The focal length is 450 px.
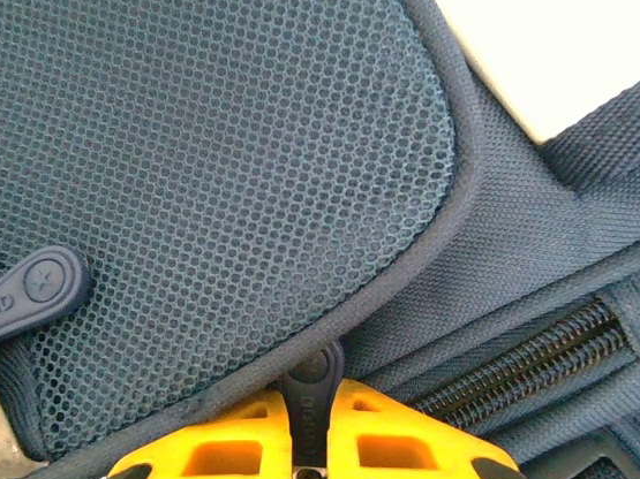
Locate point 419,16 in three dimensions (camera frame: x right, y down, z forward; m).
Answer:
(0.017, -0.039, 0.079)

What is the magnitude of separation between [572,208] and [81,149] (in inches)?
3.81

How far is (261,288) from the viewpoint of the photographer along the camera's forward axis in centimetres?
7.4

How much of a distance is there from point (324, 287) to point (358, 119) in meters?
0.029

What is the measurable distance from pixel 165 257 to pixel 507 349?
73 millimetres

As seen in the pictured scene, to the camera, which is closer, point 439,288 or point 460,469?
point 460,469

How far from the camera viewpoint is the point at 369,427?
7.2cm

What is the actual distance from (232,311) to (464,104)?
5.2 centimetres

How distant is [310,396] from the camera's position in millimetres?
83

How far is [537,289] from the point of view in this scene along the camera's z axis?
0.305ft

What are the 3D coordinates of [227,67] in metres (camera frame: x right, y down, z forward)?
(-0.016, -0.031, 0.079)

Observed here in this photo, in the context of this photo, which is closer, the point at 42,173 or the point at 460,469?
the point at 460,469

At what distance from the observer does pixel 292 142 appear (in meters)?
0.076

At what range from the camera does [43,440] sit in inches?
2.95

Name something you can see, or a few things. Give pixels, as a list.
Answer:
- mesh pocket (193,166)

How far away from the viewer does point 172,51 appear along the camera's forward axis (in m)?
0.081

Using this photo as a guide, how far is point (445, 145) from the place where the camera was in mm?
75
